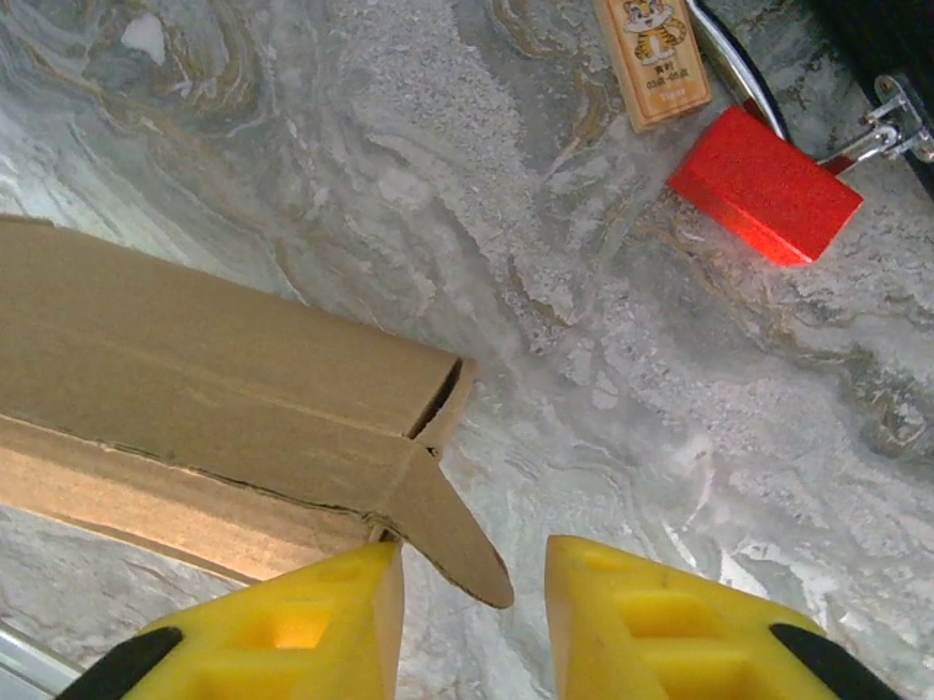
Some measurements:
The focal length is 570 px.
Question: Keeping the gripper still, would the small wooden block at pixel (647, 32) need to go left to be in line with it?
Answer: Yes

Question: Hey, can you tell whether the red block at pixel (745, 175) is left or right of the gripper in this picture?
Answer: Right

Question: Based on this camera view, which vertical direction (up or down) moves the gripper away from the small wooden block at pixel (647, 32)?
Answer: Down

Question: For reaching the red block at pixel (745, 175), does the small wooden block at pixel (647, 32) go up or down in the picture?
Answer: Down

